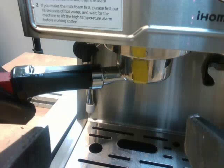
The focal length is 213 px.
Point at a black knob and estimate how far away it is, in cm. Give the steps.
Pixel: (84, 50)
Opposite edges: (74, 43), (92, 55)
Span in pixels = √((92 - 74)² + (55 - 43)²) = 22 px
Actual span ≈ 2.8 cm
Distance from the camera = focal length · actual span / span in pixels = 213 · 2.8 / 22 = 27.1 cm
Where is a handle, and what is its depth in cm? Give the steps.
Pixel: (56, 82)
Opposite edges: (12, 83), (92, 81)
Span in pixels = √((92 - 12)² + (83 - 81)²) = 80 px
Actual span ≈ 7.4 cm
Distance from the camera = focal length · actual span / span in pixels = 213 · 7.4 / 80 = 19.7 cm
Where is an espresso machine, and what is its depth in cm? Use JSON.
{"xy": [168, 101], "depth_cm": 31.0}
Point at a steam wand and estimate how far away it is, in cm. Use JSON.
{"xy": [89, 99], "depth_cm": 32.5}
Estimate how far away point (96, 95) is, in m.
0.329
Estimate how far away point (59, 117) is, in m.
0.365
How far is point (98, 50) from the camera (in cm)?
29.7
